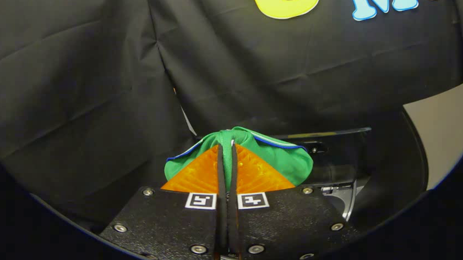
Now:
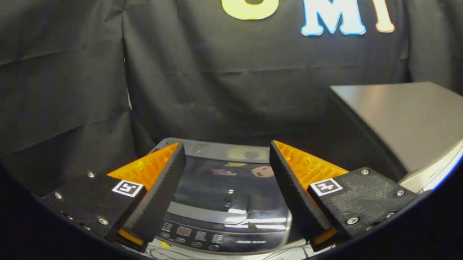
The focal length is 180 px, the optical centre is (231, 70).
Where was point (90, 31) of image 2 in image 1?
[128, 72]
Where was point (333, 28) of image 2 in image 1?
[385, 6]
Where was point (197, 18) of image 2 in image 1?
[237, 29]
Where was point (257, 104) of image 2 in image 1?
[323, 108]
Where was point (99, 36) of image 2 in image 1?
[139, 73]
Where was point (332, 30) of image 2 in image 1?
[385, 9]
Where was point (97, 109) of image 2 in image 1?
[160, 143]
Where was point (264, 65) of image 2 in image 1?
[323, 65]
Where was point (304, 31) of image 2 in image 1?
[357, 16]
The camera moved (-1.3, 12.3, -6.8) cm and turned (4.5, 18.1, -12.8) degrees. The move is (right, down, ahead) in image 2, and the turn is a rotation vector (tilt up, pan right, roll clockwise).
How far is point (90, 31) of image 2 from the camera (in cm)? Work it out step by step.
In image 1: (128, 72)
Lens distortion: too large to triangulate
Estimated depth ≈ 55.9 cm
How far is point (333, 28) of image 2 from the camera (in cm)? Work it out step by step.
In image 1: (385, 6)
Lens distortion: too large to triangulate
Estimated depth ≈ 78.0 cm
